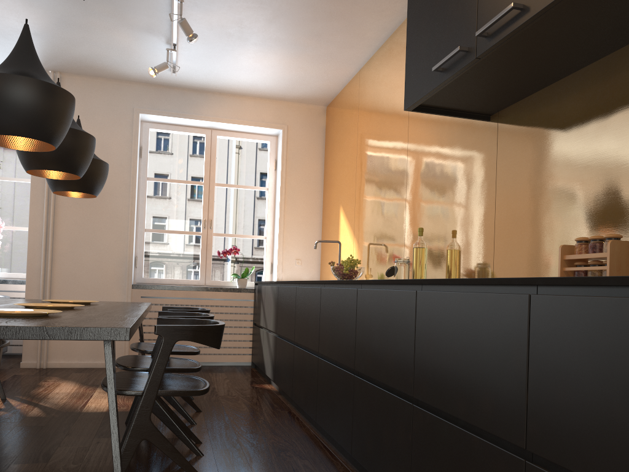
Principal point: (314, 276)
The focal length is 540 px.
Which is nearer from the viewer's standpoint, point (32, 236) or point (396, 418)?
point (396, 418)

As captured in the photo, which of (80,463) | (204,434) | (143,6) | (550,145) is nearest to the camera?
(550,145)

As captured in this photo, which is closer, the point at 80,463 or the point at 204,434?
the point at 80,463

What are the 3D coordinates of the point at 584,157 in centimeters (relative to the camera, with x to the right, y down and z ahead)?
(106, -47, 213)

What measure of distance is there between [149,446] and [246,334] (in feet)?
9.38

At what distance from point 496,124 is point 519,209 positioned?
0.51 meters

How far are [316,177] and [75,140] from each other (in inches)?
126

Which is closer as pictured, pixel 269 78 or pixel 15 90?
pixel 15 90

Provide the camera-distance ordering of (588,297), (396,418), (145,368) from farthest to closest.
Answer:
(145,368) > (396,418) > (588,297)

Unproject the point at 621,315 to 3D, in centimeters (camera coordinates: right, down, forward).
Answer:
(60, 8, 106)

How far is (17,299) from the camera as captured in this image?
3.93 metres

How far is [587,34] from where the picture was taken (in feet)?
6.19

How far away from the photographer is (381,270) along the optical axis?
412 centimetres

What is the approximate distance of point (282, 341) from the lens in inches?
163

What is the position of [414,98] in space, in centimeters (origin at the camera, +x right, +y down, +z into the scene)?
(47, -84, 255)

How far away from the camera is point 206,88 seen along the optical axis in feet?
17.8

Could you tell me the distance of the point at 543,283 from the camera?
1.28 m

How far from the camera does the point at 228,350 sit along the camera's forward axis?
218 inches

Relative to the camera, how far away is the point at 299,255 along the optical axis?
574cm

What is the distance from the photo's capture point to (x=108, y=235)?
525 cm

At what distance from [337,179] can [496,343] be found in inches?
160

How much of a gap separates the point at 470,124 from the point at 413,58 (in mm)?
576

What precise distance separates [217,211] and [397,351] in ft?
180
